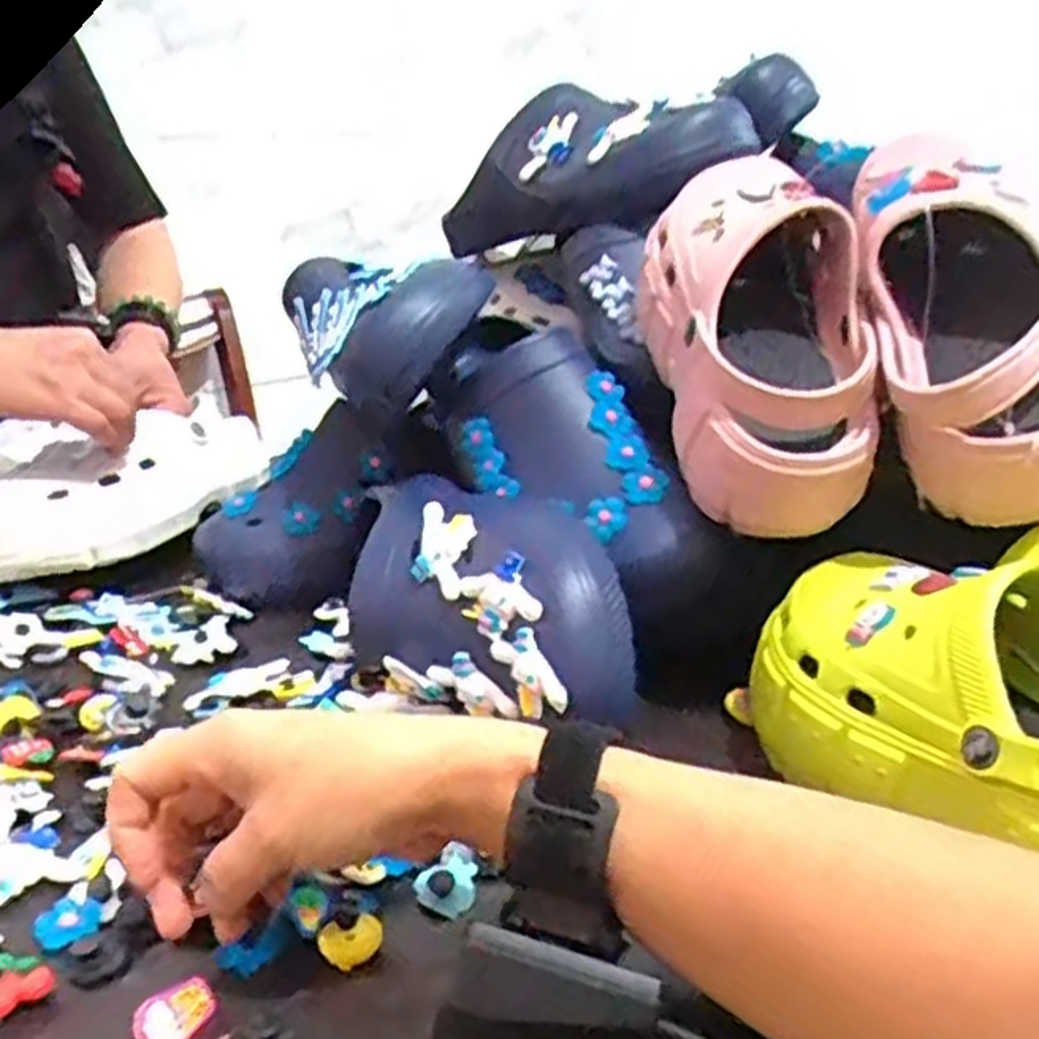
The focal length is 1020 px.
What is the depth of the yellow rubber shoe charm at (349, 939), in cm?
40.4
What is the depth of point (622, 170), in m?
0.734
